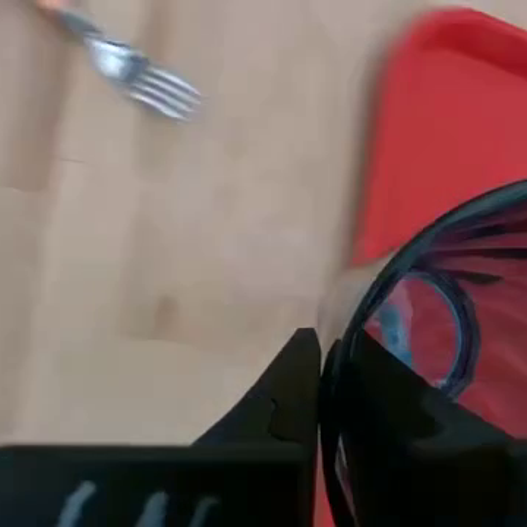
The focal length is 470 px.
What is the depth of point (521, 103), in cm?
36.3
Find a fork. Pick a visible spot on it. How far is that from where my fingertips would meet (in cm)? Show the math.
Where the fingertips would meet: at (317, 345), depth ≈ 10.9 cm
Fork: at (148, 82), depth ≈ 28.4 cm
Ahead = object depth − fingertip depth = 28.4 − 10.9 = 17.5 cm
Right of the fingertips ≈ -8.5 cm
Down from the fingertips ≈ -12.8 cm
Total distance = √(ahead² + right² + down²) = √(17.5² + (-8.5)² + (-12.8)²) = 23.3 cm
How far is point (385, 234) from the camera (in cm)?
32.6
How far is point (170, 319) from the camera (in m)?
0.287
